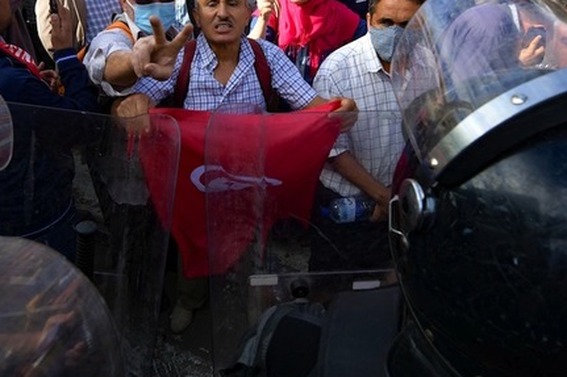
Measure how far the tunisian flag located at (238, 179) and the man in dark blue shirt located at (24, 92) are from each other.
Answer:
0.81 meters
